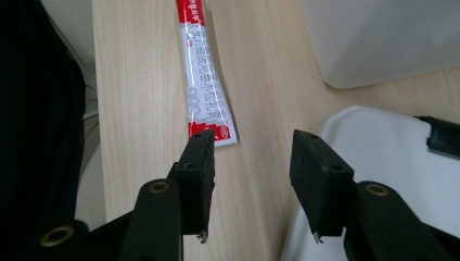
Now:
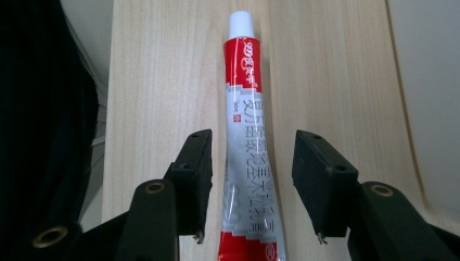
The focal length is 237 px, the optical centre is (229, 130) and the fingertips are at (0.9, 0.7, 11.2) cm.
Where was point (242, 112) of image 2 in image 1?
[192, 39]
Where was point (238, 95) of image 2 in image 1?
[188, 28]
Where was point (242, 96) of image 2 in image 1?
[191, 29]
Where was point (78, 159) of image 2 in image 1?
[73, 127]
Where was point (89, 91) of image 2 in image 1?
[76, 73]
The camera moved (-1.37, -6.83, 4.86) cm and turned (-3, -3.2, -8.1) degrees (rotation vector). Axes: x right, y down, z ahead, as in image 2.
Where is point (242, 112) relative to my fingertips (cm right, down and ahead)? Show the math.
Same point in image 1: (192, 39)
Lens distortion: small
Without the rotation = (192, 39) rotated by (3, 3.2, 8.1) degrees = (219, 22)
Disparity in y = 22 − 112 = -90 px
Pixels from centre = 22 − 130 = -108 px
Depth = (focal length × move down − pixels from centre × move ahead) ÷ disparity = (237 × (-6.83) − (-108) × 4.86) ÷ (-90) = (-1618.71 − (-524.88)) ÷ (-90) = -1093.83 ÷ (-90) = 12.2 cm
Right of the camera = (x − centre x) × depth ÷ focal length = (242 − 229) × 12.2 ÷ 237 = 0.7 cm
Down from the camera = (y − centre y) × depth ÷ focal length = (112 − 130) × 12.2 ÷ 237 = -0.9 cm
From the fingertips = (right, down, depth) − fingertips = (0.7, -0.9, 12.2) − (0.9, 0.7, 11.2) = (-0.2, -1.6, 1.0) cm
Is that point where the fingertips would close? maybe
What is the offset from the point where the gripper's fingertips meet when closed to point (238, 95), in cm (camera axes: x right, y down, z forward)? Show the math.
Same point in image 1: (188, 28)
Lens distortion: small
Without the rotation = (188, 28) rotated by (3, 3.2, 8.1) degrees = (217, 10)
Disparity in y = 10 − 95 = -85 px
Pixels from centre = 10 − 130 = -120 px
Depth = (focal length × move down − pixels from centre × move ahead) ÷ disparity = (237 × (-6.83) − (-120) × 4.86) ÷ (-85) = (-1618.71 − (-583.2)) ÷ (-85) = -1035.51 ÷ (-85) = 12.2 cm
Right of the camera = (x − centre x) × depth ÷ focal length = (238 − 229) × 12.2 ÷ 237 = 0.5 cm
Down from the camera = (y − centre y) × depth ÷ focal length = (95 − 130) × 12.2 ÷ 237 = -1.8 cm
From the fingertips = (right, down, depth) − fingertips = (0.5, -1.8, 12.2) − (0.9, 0.7, 11.2) = (-0.4, -2.5, 1.0) cm
Is that point where the fingertips would close? no
